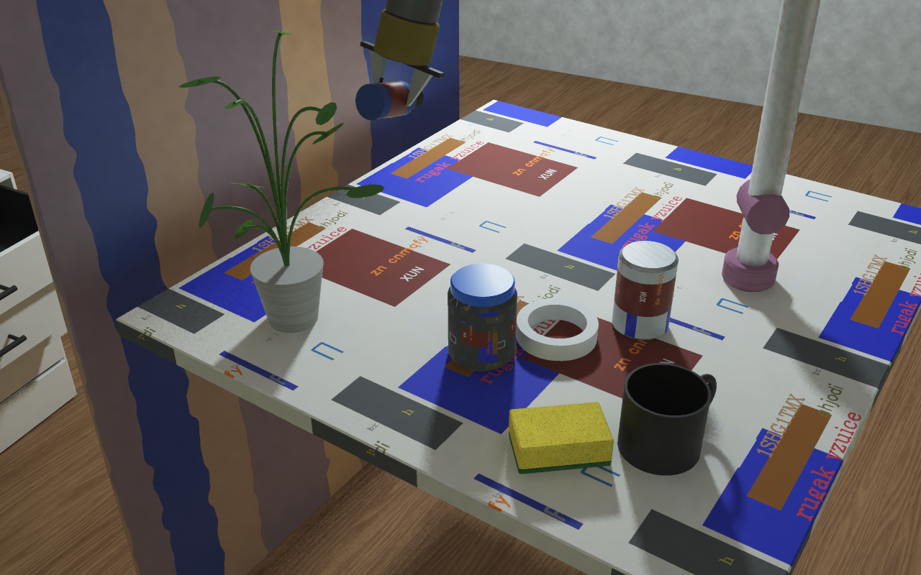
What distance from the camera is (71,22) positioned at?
1165mm

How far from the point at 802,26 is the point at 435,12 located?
436mm

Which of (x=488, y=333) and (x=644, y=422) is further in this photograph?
(x=488, y=333)

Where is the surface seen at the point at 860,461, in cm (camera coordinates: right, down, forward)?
(90.3, 39.2, 211.9)

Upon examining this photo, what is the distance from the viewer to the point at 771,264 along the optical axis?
4.265ft

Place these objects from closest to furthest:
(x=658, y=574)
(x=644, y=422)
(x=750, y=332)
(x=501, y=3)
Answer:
(x=658, y=574)
(x=644, y=422)
(x=750, y=332)
(x=501, y=3)

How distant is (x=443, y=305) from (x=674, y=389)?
360mm

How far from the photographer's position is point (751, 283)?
1.293m

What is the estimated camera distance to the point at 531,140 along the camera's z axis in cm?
172.9

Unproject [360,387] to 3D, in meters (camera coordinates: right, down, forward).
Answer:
(-0.121, 0.120, 1.132)

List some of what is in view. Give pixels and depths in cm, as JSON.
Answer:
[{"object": "can", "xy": [644, 290], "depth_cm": 116.5}]

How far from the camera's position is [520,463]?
39.36 inches

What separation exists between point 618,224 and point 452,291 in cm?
44.2

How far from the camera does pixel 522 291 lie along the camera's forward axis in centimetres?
130.7

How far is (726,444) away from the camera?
3.435 feet

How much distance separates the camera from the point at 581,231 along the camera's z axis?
144.6 cm

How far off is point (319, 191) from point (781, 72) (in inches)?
22.87

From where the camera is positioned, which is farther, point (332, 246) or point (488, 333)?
point (332, 246)
